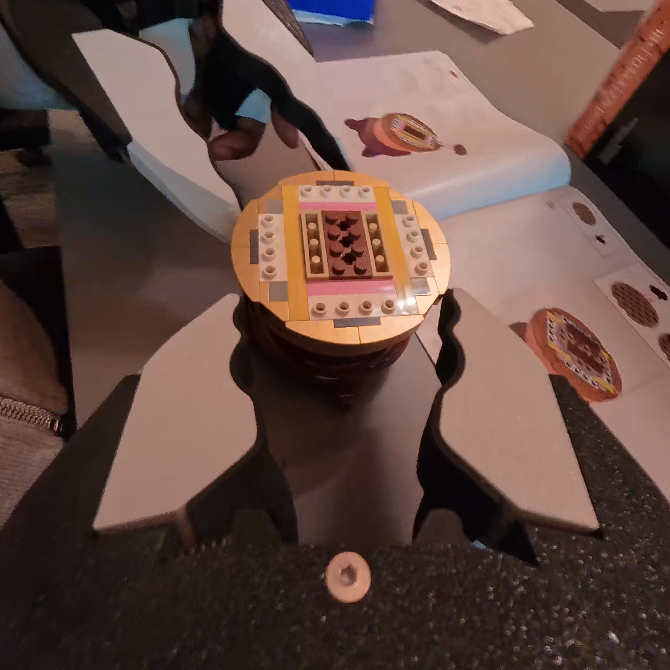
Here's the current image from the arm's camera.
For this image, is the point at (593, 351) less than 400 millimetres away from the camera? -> yes
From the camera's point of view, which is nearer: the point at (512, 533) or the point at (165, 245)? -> point at (512, 533)
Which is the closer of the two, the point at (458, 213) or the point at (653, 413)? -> point at (653, 413)
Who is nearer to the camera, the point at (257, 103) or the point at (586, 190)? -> point at (257, 103)
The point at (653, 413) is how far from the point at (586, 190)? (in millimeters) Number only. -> 174
